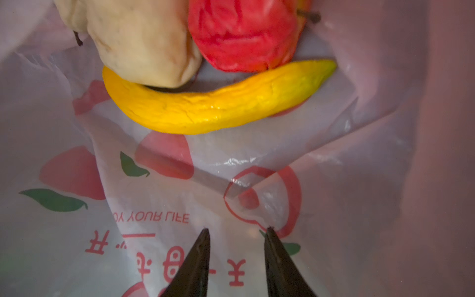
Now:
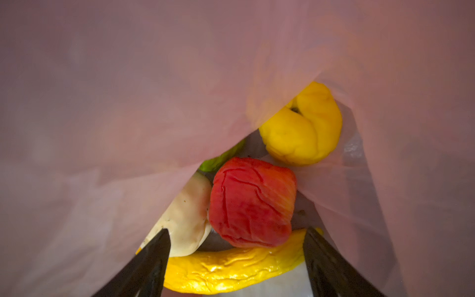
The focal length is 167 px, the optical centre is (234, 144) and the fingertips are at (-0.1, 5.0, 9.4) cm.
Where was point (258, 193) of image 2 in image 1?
out of view
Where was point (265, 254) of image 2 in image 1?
[260, 83]
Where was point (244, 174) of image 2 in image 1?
out of view
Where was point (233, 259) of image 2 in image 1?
[220, 90]
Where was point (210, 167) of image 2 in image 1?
out of view
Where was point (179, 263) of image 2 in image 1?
[157, 97]
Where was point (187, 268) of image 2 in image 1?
[166, 101]
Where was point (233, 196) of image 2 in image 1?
out of view
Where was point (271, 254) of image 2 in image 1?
[267, 82]
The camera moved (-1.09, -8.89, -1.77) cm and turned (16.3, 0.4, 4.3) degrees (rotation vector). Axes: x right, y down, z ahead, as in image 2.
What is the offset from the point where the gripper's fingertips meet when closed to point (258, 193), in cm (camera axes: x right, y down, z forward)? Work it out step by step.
Match in image 1: out of view, so can't triangulate
Depth ≈ 11.9 cm
Right of the camera ≈ 1.7 cm
Down from the camera ≈ 3.3 cm
From the fingertips = (right, down, depth) − fingertips = (1.7, 3.3, 11.9) − (-0.1, 5.0, 9.4) = (1.8, -1.7, 2.5) cm
Is that point where the fingertips would close? no
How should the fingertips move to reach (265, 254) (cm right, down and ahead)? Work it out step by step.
Match in image 1: (260, 83)
Lens distortion: small, but non-square pixels can throw off triangulation
Depth ≈ 13.3 cm
Right of the camera ≈ 2.5 cm
Down from the camera ≈ 8.2 cm
From the fingertips = (right, down, depth) − fingertips = (2.5, 8.2, 13.3) − (-0.1, 5.0, 9.4) = (2.6, 3.2, 3.9) cm
Is that point where the fingertips would close? no
